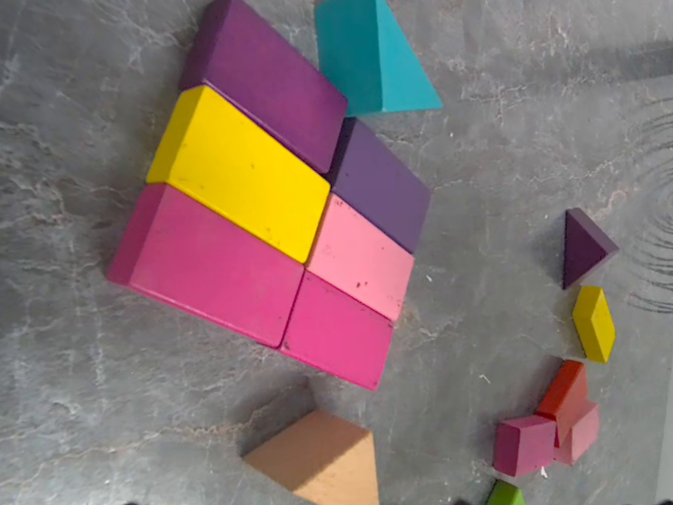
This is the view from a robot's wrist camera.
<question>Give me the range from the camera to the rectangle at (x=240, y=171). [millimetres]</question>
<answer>157 mm</answer>
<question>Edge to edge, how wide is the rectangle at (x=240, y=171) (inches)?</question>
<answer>1.2 in</answer>
